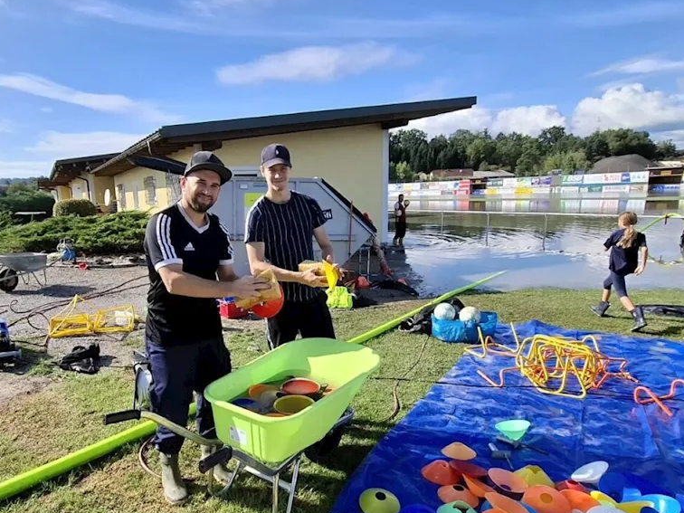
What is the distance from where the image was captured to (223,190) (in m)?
7.92

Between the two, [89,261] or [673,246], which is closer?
[89,261]

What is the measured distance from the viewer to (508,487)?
258cm

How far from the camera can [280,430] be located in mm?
1820

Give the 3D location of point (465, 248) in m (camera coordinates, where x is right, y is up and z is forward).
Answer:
(3.45, 0.21, 14.03)

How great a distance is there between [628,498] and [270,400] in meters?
1.96

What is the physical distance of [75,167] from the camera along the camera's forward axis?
2453 centimetres

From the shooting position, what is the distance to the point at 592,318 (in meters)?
6.71

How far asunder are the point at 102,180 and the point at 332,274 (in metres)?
23.9

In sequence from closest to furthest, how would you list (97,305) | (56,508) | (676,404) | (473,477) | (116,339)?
(56,508) → (473,477) → (676,404) → (116,339) → (97,305)

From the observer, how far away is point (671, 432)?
11.5ft

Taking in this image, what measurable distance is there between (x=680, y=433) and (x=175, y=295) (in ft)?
11.7

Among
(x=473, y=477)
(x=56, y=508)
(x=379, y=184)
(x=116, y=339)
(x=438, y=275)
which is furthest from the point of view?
(x=379, y=184)

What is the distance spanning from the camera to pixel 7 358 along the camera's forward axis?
4.13m

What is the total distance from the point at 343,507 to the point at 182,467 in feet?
3.48

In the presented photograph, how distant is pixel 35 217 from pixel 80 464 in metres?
26.5

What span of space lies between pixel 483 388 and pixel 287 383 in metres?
2.22

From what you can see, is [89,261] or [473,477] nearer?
[473,477]

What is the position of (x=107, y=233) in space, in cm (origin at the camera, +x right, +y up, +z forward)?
(-653, 64, 1188)

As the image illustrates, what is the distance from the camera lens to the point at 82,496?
233 cm

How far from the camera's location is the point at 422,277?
9933 mm

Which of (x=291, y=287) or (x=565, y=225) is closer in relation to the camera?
(x=291, y=287)

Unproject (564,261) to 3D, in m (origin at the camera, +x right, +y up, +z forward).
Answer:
(4.99, -0.15, 11.47)
